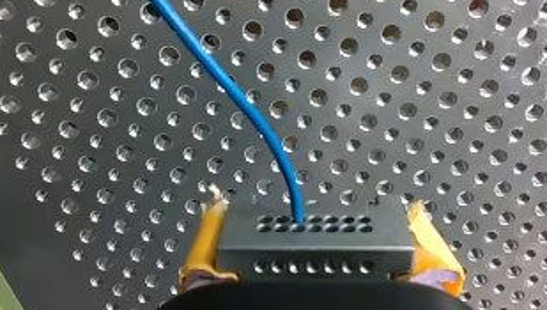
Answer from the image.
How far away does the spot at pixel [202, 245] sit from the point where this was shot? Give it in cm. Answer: 11.9 cm.
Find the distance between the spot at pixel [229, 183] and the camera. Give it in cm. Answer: 28.0 cm.
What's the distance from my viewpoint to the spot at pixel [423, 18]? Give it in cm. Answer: 23.9 cm.
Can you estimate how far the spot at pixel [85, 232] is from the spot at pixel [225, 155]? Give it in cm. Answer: 9.2 cm.
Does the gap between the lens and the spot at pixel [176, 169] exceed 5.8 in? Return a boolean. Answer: True
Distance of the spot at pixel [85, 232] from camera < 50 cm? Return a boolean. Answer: True
